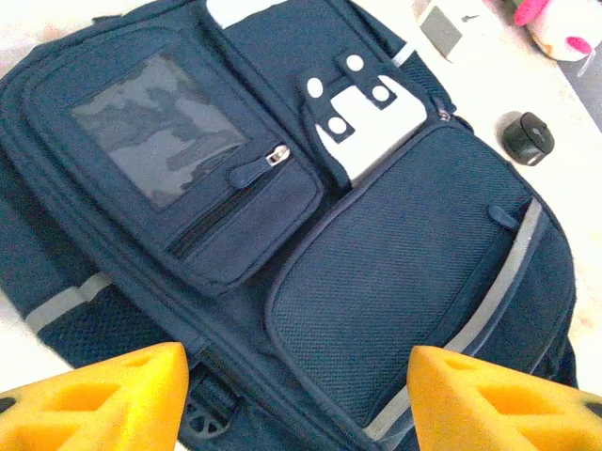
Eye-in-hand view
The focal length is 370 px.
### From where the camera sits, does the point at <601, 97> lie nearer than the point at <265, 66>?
no

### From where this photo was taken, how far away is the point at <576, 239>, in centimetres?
44.8cm

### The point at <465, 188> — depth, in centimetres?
29.9cm

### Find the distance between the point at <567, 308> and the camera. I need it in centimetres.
28.6cm

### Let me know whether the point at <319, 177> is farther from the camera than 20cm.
yes

